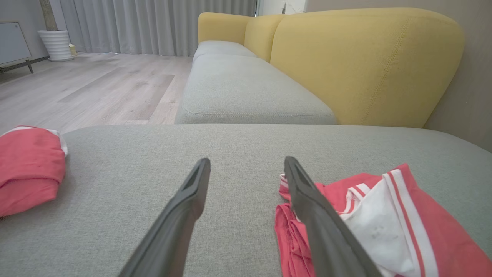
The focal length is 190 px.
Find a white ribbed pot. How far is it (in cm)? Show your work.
Location: (55, 37)
Edges: (45, 47), (69, 42)
Span in the image = sqrt((69 - 45)^2 + (47 - 42)^2) = 25 px
Physical span: about 29.3 cm
Depth = focal length * physical span / span in the image = 190 * 29.3 / 25 = 222.7 cm
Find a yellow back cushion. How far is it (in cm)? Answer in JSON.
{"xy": [373, 58], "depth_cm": 57.6}
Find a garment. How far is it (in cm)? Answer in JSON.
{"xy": [417, 243], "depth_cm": 16.0}
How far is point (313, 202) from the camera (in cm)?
7.4
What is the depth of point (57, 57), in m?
2.40
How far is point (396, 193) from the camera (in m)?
0.17
